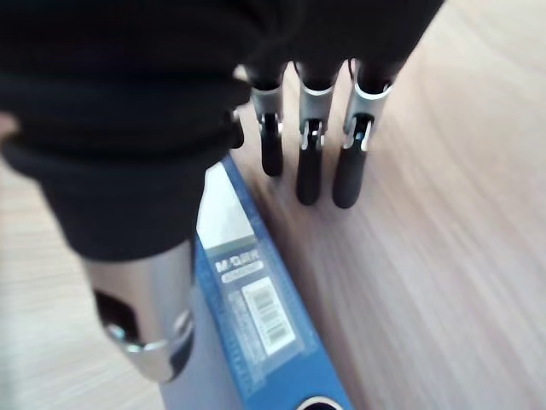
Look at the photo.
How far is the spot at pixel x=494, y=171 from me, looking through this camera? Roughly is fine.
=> Depth: 149 millimetres.
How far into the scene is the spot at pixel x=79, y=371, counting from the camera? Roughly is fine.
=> Somewhere near 222 millimetres.
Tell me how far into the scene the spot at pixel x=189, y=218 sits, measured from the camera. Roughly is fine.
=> The depth is 69 millimetres.
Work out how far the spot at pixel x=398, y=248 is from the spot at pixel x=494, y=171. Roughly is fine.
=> roughly 67 millimetres
